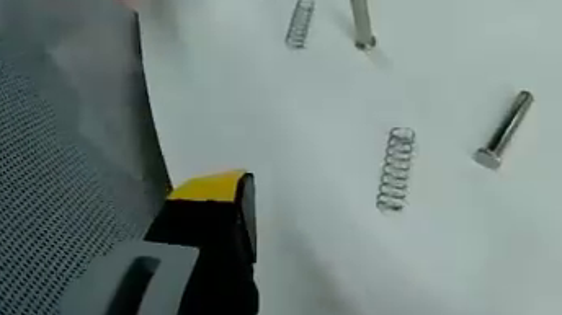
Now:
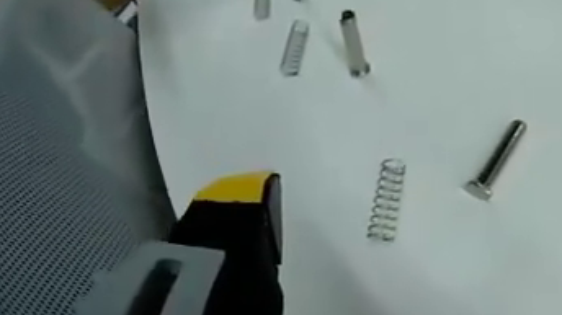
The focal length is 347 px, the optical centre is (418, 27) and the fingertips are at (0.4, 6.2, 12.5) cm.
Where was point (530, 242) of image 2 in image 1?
[539, 214]
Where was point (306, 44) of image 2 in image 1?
[311, 19]
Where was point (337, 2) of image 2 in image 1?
out of view
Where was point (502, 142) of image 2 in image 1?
[510, 112]
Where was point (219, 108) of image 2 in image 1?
[224, 80]
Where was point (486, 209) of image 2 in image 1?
[494, 178]
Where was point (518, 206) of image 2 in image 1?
[526, 176]
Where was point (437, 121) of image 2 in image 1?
[442, 93]
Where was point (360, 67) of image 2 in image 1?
[366, 41]
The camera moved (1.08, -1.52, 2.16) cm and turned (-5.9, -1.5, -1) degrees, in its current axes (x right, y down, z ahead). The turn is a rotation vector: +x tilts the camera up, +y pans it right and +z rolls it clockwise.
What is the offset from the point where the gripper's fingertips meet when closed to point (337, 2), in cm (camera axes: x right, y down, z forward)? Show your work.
In image 1: out of view, so can't triangulate
Depth by eye ≈ 33.5 cm
Right of the camera ≈ -8.0 cm
Down from the camera ≈ -2.5 cm
Offset = (right, down, depth) - fingertips = (-8.0, -2.5, 33.5) - (0.4, 6.2, 12.5) = (-8.4, -8.7, 21.0) cm
Between the fingers? no
